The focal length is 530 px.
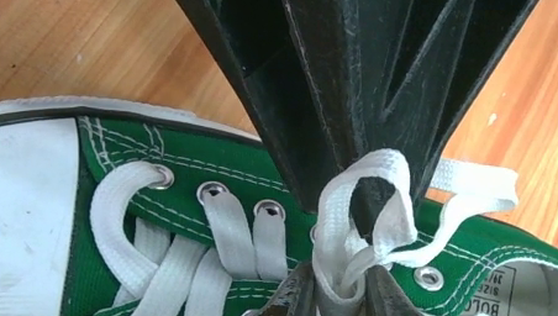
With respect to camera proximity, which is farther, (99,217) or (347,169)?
(99,217)

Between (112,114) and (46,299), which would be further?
(112,114)

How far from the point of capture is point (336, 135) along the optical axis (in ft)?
0.376

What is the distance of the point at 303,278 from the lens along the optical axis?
0.130 meters

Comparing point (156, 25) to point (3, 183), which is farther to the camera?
point (156, 25)

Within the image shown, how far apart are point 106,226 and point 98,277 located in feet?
0.049

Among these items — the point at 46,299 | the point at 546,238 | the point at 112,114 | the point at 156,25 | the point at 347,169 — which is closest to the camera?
the point at 347,169

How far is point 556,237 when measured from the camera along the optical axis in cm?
26.4

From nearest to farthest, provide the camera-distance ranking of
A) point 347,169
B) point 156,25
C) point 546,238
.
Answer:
1. point 347,169
2. point 156,25
3. point 546,238

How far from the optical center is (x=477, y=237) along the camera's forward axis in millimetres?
171

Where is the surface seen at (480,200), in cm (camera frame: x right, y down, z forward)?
(6.4, 1.3, 16.2)

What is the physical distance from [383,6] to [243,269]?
8.3 centimetres

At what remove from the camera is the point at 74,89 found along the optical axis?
0.638ft

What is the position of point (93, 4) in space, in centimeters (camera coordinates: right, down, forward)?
(-6.4, -5.3, 20.1)

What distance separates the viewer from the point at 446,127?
0.128m

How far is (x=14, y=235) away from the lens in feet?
0.467

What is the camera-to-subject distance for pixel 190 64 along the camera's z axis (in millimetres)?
210

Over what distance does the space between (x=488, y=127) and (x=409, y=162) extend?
0.499 feet

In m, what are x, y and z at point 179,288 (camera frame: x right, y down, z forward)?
(-0.027, 0.036, 0.148)

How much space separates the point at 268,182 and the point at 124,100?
0.179 feet

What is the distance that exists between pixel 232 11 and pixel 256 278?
7.5cm

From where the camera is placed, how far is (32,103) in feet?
0.539

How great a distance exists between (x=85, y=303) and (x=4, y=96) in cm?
8.0
